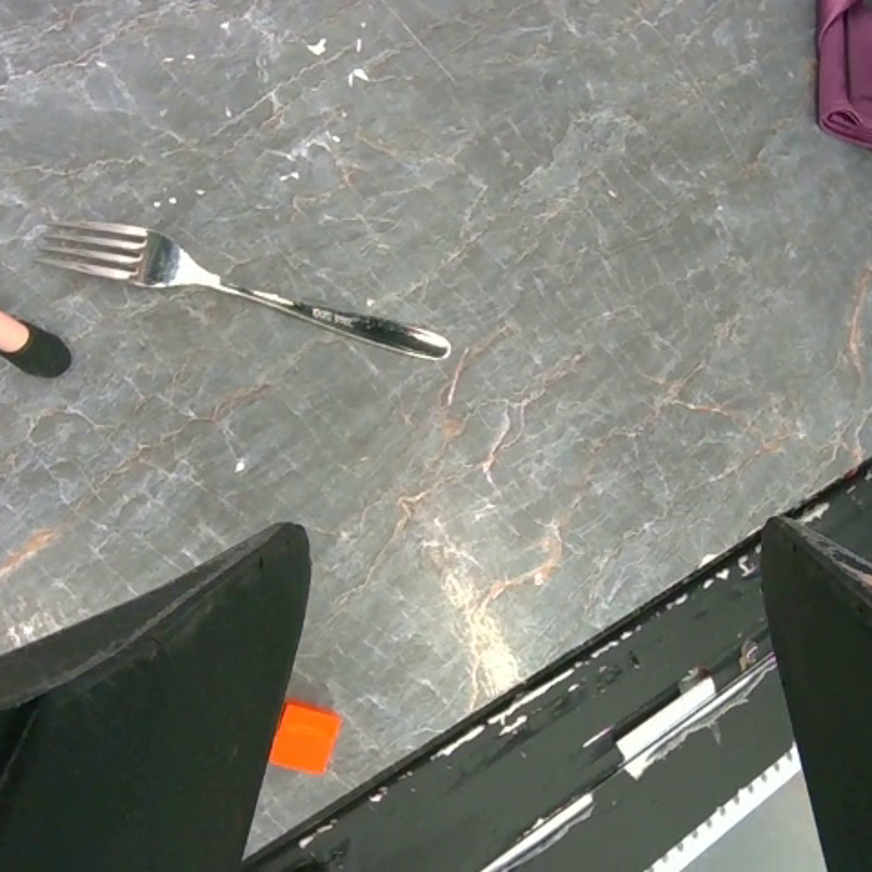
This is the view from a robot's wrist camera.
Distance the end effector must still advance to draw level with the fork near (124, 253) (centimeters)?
20.8 centimeters.
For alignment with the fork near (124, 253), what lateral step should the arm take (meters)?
0.184 meters left.
